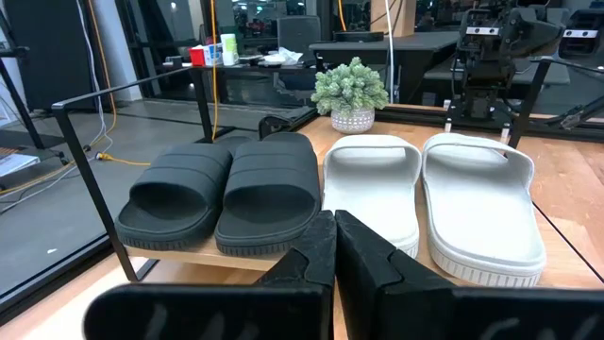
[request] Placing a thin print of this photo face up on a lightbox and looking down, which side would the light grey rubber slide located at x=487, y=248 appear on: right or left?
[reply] right
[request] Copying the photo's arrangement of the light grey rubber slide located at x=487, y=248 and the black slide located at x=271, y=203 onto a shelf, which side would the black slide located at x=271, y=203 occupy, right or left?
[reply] left
